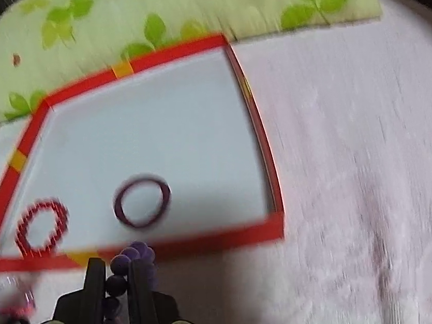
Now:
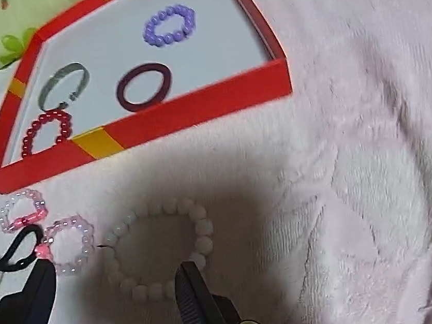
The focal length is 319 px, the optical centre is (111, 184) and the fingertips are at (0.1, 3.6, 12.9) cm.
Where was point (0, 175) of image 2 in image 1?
out of view
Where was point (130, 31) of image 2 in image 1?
[137, 123]
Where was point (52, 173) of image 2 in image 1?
[43, 267]
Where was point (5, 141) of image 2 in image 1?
[1, 218]
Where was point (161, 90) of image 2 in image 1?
[158, 212]
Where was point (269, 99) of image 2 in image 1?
[260, 241]
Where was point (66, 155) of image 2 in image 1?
[59, 262]
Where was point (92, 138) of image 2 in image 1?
[84, 256]
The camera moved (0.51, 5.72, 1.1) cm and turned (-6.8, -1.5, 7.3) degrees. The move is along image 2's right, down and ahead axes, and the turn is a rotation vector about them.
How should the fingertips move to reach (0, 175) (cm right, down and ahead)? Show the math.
Match in image 1: out of view, so can't triangulate
Depth ≈ 26.3 cm
Right of the camera ≈ -9.6 cm
Down from the camera ≈ -0.7 cm
Offset = (right, down, depth) - fingertips = (-9.6, -0.7, 26.3) - (0.1, 3.6, 12.9) = (-9.7, -4.3, 13.4) cm
Between the fingers? no
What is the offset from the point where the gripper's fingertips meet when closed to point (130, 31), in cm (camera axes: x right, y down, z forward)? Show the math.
Match in image 1: (137, 123)
Lens distortion: too large to triangulate
Depth ≈ 30.4 cm
Right of the camera ≈ 1.9 cm
Down from the camera ≈ -15.8 cm
Offset = (right, down, depth) - fingertips = (1.9, -15.8, 30.4) - (0.1, 3.6, 12.9) = (1.8, -19.4, 17.5) cm
Between the fingers? no
